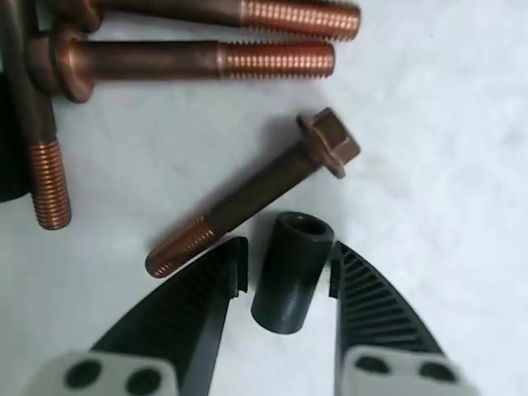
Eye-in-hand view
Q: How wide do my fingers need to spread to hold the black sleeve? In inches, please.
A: 0.7 inches
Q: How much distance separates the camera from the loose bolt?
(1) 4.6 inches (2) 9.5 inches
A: 1
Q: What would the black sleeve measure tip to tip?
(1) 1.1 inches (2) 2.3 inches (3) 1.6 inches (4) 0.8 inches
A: 3
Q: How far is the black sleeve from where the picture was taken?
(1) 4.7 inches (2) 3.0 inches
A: 1
